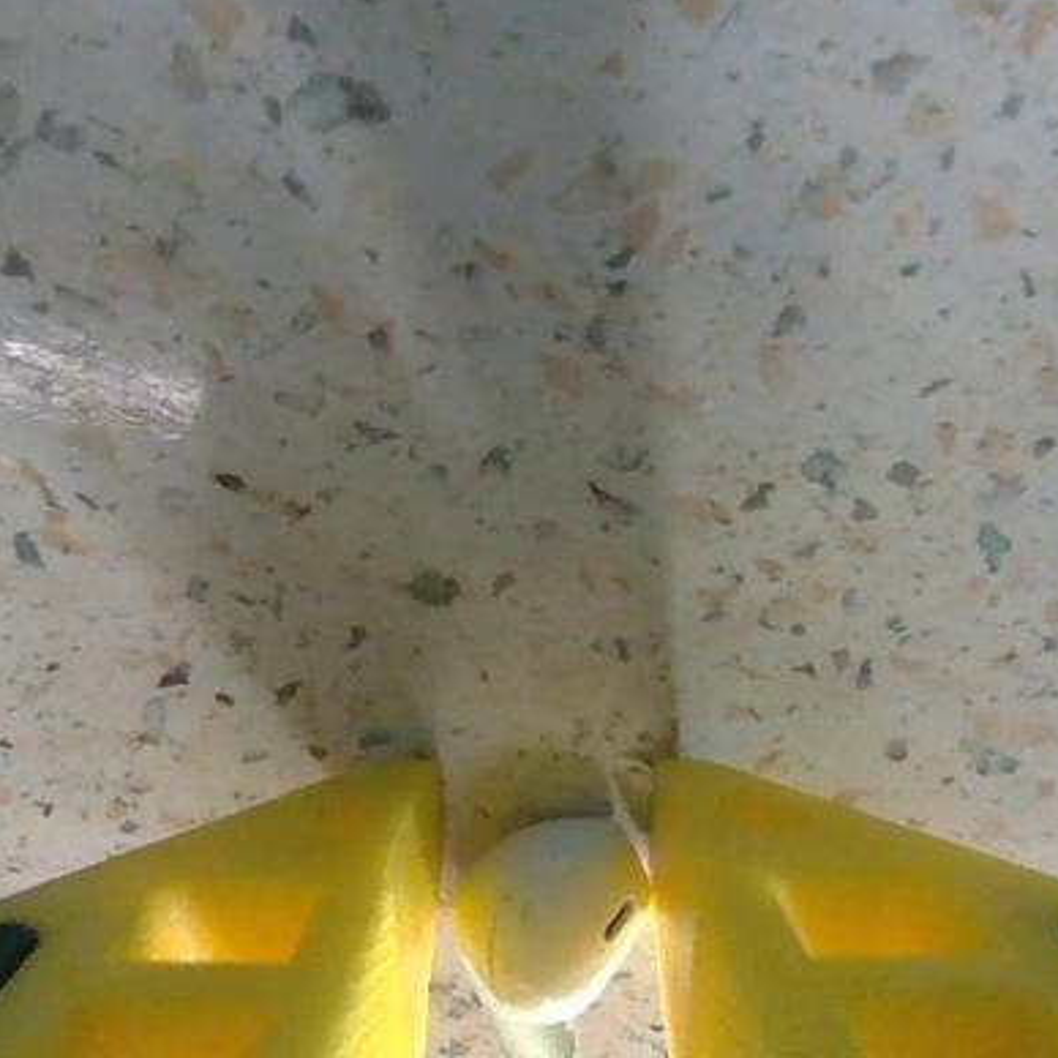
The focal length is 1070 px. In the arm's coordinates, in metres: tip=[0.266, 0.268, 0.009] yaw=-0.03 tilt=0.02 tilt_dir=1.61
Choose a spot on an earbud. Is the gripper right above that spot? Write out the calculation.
Earbud: at (554, 909)
Where the gripper would land: (538, 811)
Gap right in the image ≈ 0.001 m
Gap up in the image ≈ -0.003 m
Image right, in the arm's axes = (cos(yaw), sin(yaw)) = (cos(-0.03), sin(-0.03)) = (1.000, -0.030)
Image up, in the arm's axes = (-sin(yaw), cos(yaw)) = (0.030, 1.000)
Move = gap right × image right + gap up × image up = 0.001 × (1.000, -0.030) + (-0.003) × (0.030, 1.000) = (0.001, -0.003) m
New position = tip + move = (0.266, 0.268) + (0.001, -0.003) = (0.267, 0.265) m
Length of the move = √(0.001² + (-0.003)²) = 0.003 m
Lined up (within 0.02 m)? 0.003 < 0.02, so yes
